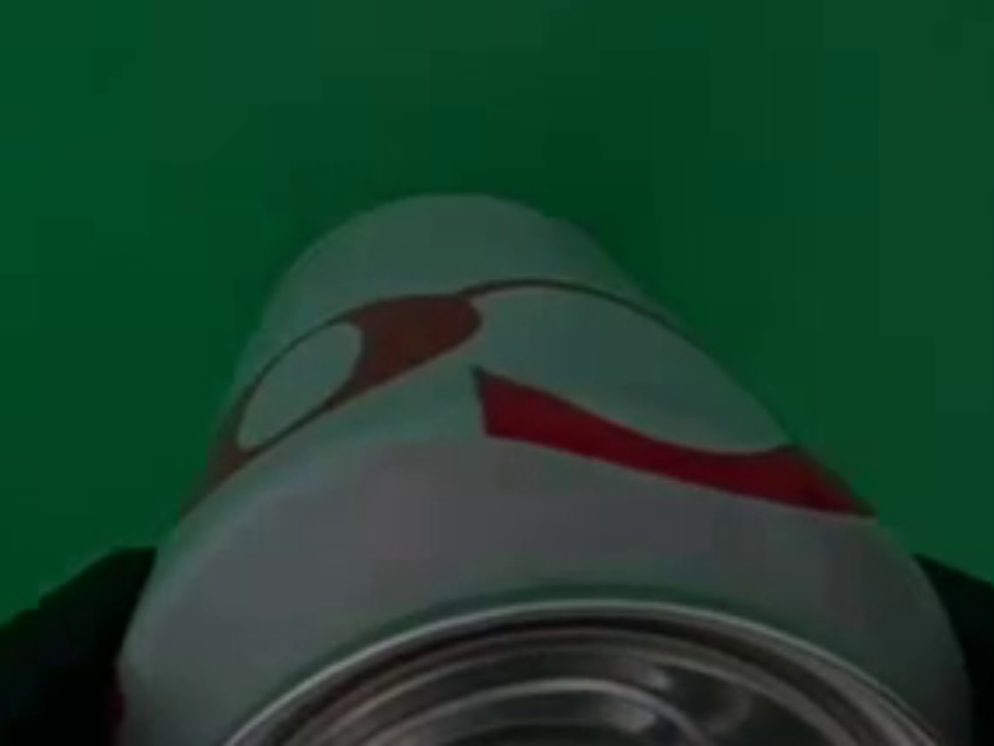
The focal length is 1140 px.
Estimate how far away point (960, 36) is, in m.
0.20
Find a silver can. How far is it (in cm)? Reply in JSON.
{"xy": [540, 677], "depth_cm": 7.2}
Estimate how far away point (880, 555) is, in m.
0.08
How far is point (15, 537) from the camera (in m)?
0.24
